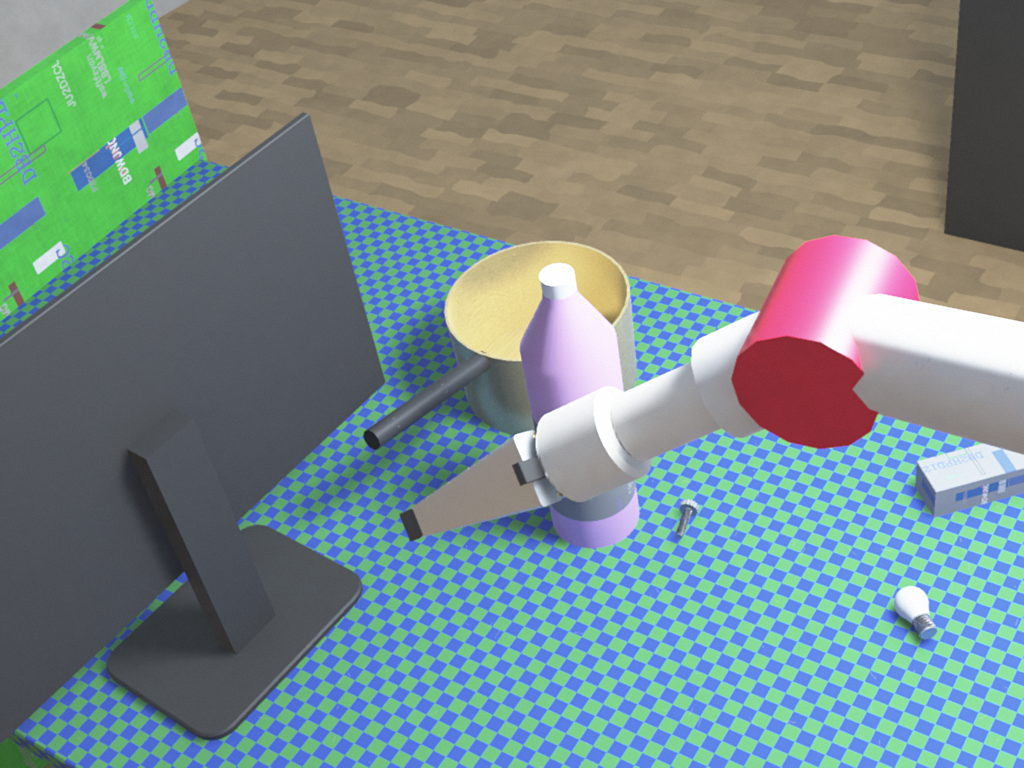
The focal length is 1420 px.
1. Let me check the distance from the monitor at <181, 448> to the bolt at <687, 512>. (in metres) Answer in JSON.
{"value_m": 0.50}
2. Need the farther of the monitor at <181, 448> and the bolt at <687, 512> from the camera. Answer in JSON.
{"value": "bolt"}
3. Is it the spot at pixel <632, 514> or the spot at pixel <982, 709> that's closer to the camera? Answer in JSON.
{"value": "spot at pixel <982, 709>"}
4. How far into the scene is the bulb at <915, 610>, counting from the camera in metres? Answer in JSON.
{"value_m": 1.26}
5. How far off is the bulb at <915, 610> from the spot at pixel <32, 587> in metres? Answer in JSON.
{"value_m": 0.76}
6. Find the distance between the spot at pixel <546, 293> and the camera. (in metres) Answer in JSON.
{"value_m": 1.23}
